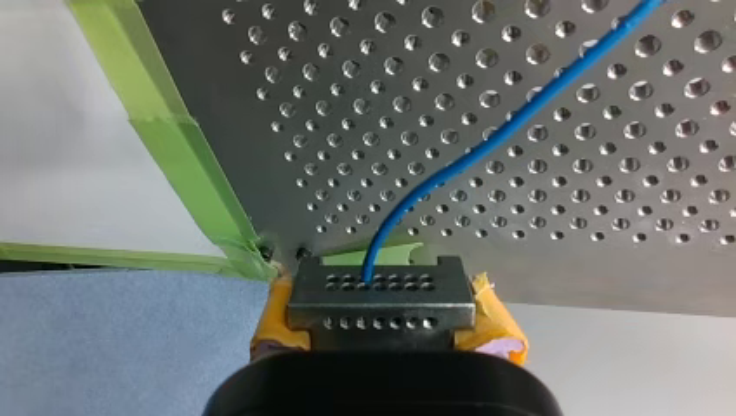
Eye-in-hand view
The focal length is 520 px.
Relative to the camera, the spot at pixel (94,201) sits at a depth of 0.380 m.
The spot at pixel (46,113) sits 0.318 m from the camera.
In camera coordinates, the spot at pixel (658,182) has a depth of 0.250 m.
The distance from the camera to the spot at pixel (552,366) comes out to 0.411 m.
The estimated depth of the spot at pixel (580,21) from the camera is 0.202 m.
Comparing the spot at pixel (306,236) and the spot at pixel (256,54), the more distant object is the spot at pixel (306,236).
